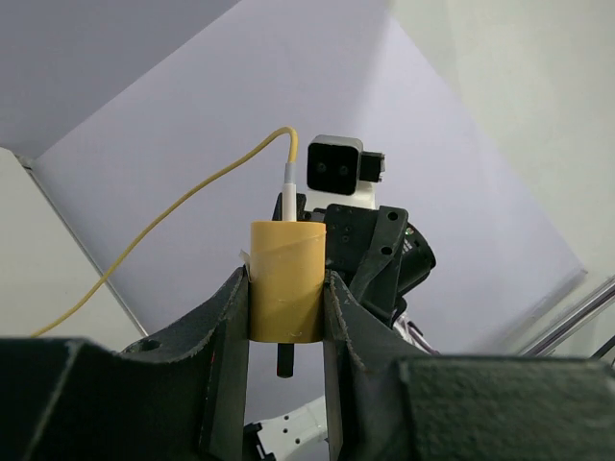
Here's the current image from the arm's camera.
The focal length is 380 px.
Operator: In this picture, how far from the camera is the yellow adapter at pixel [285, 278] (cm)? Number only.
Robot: 12.9
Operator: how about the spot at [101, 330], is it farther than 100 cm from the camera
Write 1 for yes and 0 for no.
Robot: 0
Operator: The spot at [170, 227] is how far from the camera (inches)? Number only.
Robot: 33.8
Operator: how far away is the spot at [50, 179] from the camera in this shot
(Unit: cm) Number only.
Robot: 87.6
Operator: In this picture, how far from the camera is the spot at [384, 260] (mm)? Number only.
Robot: 243
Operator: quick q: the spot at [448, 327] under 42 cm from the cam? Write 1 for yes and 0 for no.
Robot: 0
